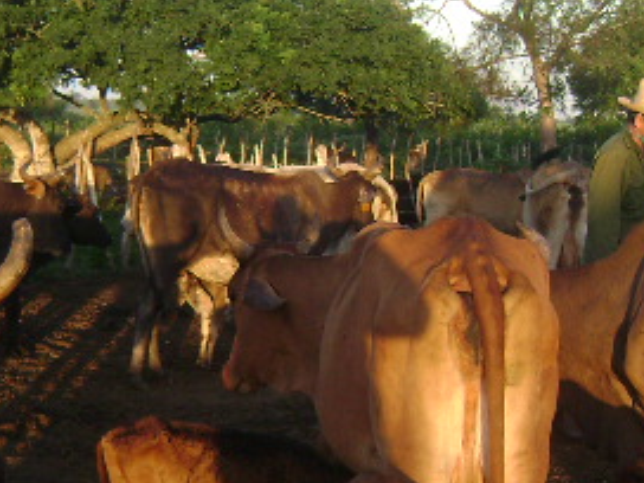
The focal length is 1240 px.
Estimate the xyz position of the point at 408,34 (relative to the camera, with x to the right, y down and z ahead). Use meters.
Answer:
(2.01, -4.76, 28.91)

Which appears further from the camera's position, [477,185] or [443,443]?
[477,185]

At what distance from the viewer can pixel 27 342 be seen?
44.3 ft

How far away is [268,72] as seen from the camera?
89.0ft

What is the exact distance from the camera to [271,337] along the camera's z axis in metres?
6.64

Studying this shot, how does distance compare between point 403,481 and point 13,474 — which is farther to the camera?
point 13,474

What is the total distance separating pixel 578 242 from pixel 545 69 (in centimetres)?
3139

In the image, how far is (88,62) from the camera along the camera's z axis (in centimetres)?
2646

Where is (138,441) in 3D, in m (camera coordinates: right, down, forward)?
(-0.83, 0.91, 5.74)

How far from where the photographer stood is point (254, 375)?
6.72 meters

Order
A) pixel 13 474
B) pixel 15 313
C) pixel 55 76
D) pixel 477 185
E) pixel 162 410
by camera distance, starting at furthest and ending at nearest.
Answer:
pixel 55 76 > pixel 477 185 > pixel 15 313 > pixel 162 410 > pixel 13 474

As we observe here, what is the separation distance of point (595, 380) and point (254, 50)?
69.3ft

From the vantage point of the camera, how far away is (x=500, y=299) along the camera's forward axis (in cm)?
473

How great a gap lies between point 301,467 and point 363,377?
539 mm

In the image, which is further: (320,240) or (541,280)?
(320,240)

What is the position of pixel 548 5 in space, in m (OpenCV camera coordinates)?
(7.92, -8.26, 43.48)

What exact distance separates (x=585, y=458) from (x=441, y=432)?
498 cm

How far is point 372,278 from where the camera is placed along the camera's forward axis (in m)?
5.42

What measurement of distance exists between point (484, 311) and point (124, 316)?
35.7ft

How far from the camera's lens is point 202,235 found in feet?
44.5

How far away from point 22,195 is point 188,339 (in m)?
2.59

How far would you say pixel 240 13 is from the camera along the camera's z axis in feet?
90.9

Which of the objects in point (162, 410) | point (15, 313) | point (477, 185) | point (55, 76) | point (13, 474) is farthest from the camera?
point (55, 76)
